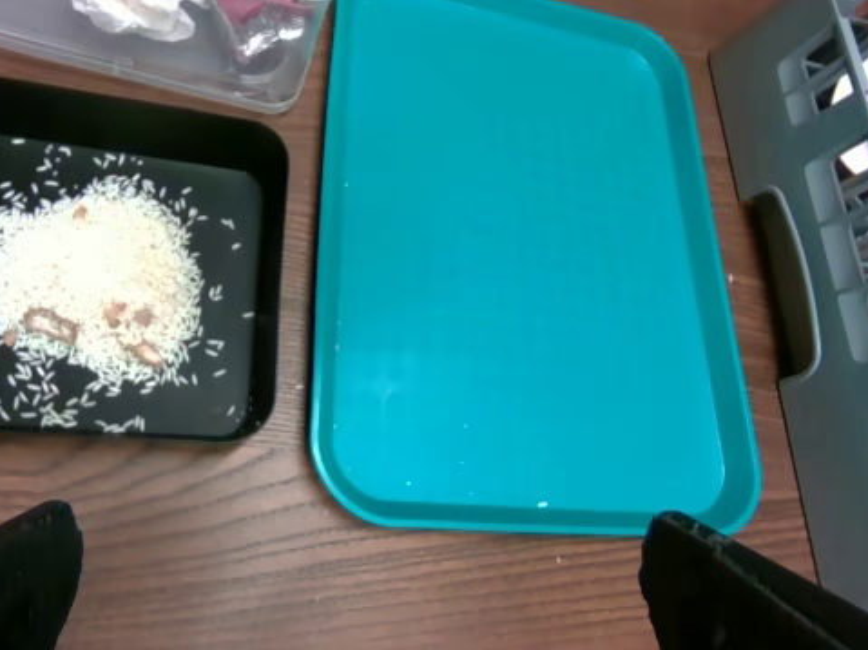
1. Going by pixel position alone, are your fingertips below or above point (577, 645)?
The fingertips appear above point (577, 645) in the photo.
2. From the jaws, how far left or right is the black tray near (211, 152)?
In the left-right direction, the black tray near (211, 152) is displaced from the claw by 0.09 m to the left.
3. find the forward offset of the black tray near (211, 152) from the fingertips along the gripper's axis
The approach-axis offset between the TCP and the black tray near (211, 152) is 0.29 m.
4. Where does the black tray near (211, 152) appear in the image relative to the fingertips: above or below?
The black tray near (211, 152) appears above the fingertips in the image.
